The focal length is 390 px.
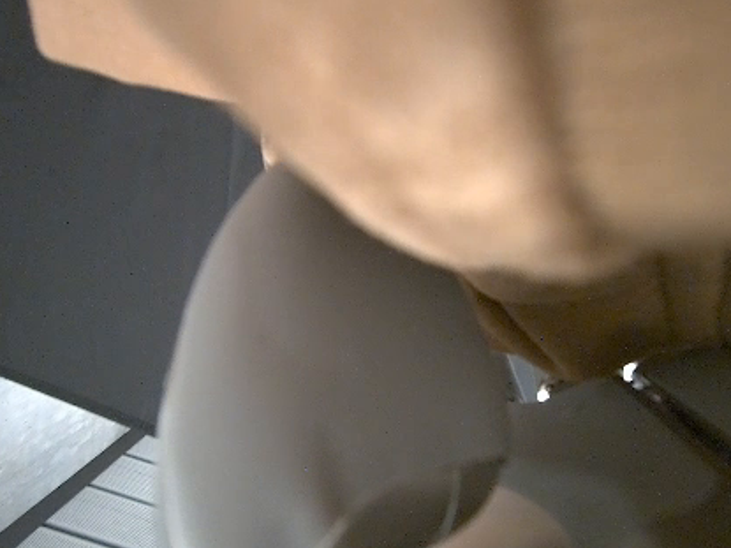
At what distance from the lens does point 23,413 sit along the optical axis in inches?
51.16

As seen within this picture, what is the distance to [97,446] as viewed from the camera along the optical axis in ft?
5.518

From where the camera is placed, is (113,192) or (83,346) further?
(83,346)

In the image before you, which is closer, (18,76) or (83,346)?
(18,76)

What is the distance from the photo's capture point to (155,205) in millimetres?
797

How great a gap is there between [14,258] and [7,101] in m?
0.296

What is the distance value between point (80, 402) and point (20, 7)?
0.751m

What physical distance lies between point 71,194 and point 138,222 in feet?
0.465

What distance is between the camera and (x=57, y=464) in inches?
58.43

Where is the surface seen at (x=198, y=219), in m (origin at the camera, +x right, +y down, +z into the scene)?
(-0.317, -0.093, 0.786)

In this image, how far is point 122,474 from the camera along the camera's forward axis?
1619mm

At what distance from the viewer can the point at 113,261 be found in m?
0.854

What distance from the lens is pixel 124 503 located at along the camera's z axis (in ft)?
4.984

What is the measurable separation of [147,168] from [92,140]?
0.357 ft

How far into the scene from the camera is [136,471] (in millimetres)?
1651

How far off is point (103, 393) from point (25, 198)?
0.419m

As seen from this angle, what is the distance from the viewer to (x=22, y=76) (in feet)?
2.559

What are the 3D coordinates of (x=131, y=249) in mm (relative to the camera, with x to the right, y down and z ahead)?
(-470, -42, 836)

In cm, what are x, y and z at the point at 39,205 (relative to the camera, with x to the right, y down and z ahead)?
(-65.1, -12.3, 85.1)

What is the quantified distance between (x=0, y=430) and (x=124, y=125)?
105.8cm
